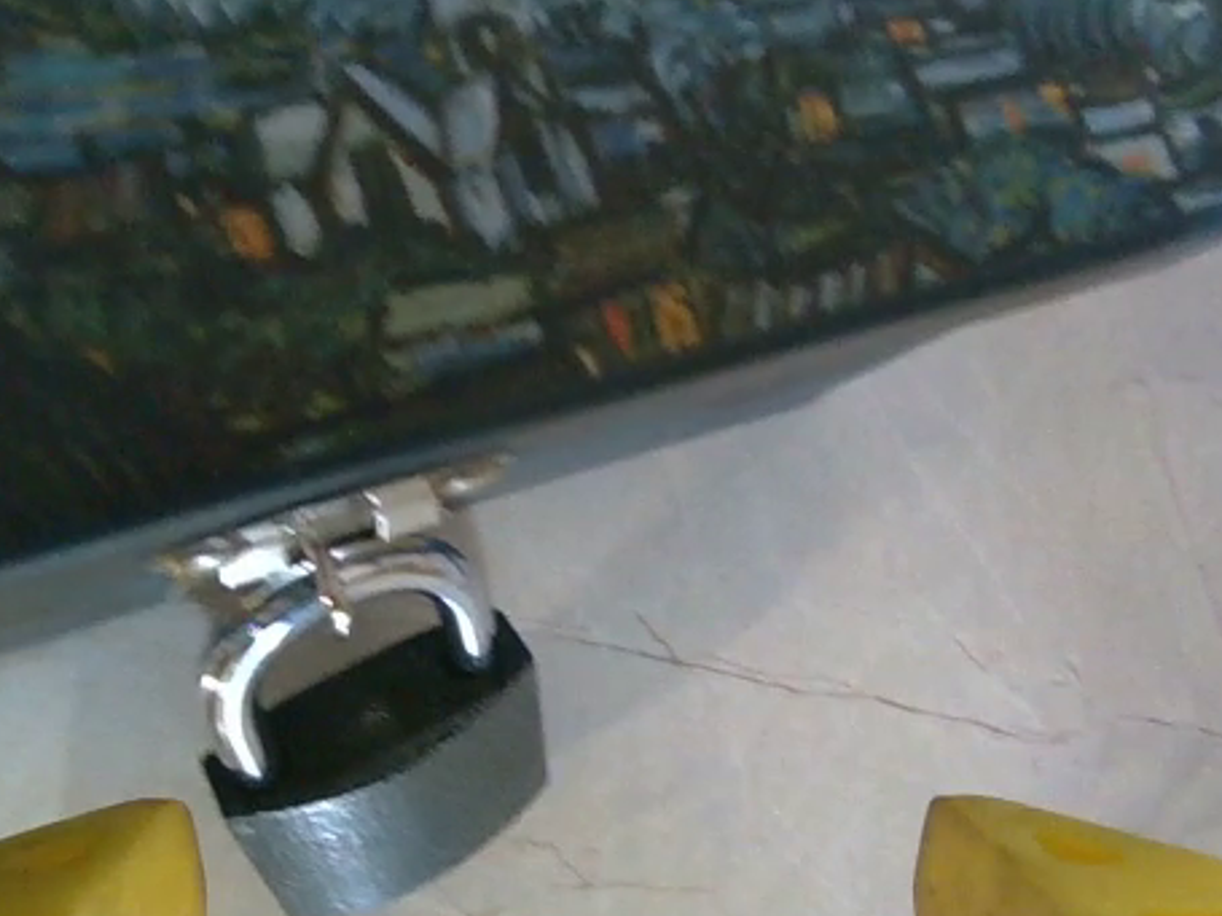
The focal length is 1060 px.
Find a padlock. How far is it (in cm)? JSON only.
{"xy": [358, 785], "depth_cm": 9.4}
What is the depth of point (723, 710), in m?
0.136
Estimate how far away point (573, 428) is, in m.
0.061
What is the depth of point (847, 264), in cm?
6.4
